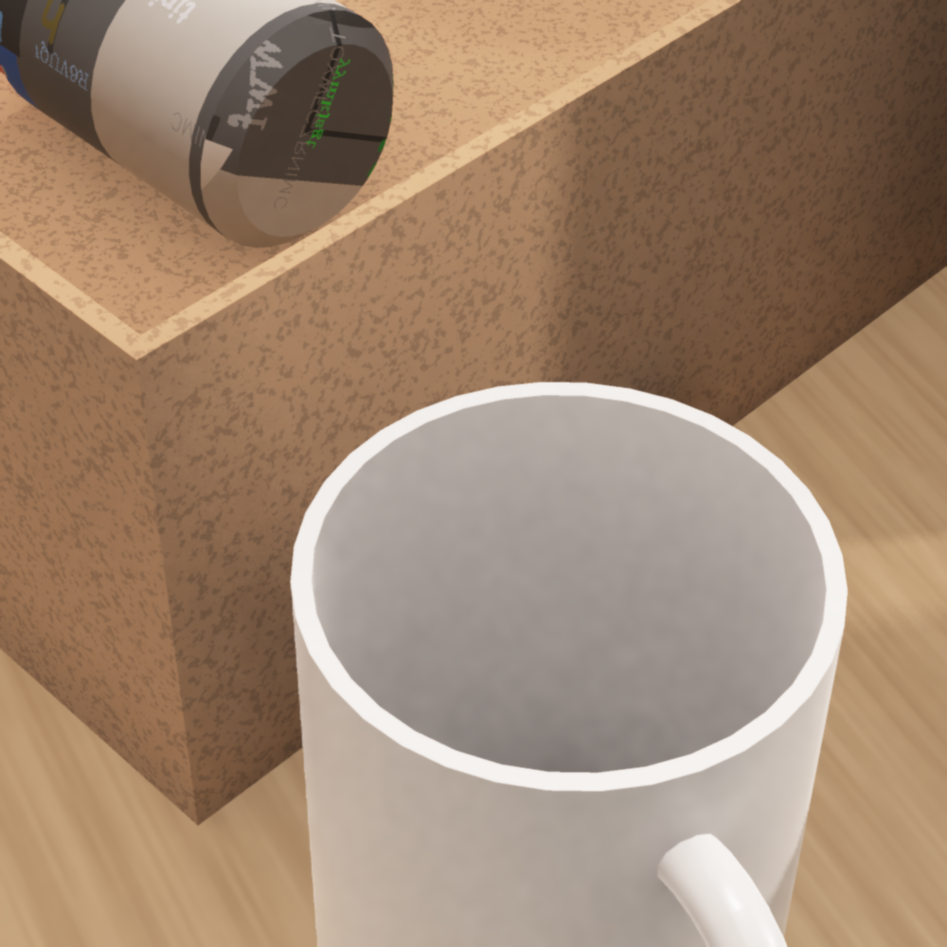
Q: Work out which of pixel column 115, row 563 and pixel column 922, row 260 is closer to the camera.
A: pixel column 115, row 563
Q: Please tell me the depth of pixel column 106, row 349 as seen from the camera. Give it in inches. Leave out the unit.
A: 13.5
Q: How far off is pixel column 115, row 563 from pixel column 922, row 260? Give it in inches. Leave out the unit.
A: 9.4
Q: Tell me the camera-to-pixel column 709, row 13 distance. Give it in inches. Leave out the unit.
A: 16.1
